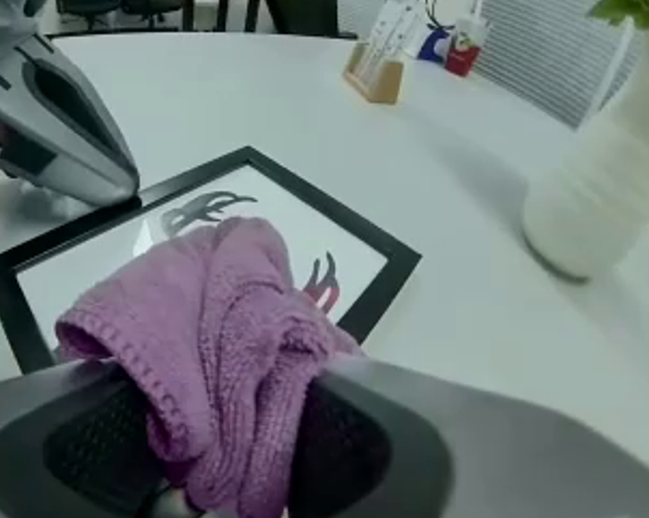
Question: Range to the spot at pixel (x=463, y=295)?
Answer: 225mm

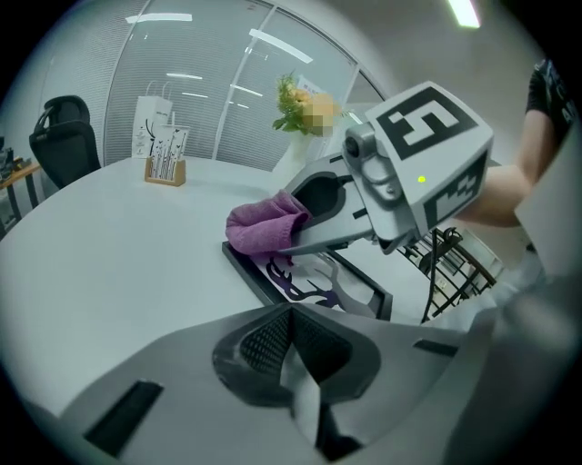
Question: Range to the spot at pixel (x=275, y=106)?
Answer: 970mm

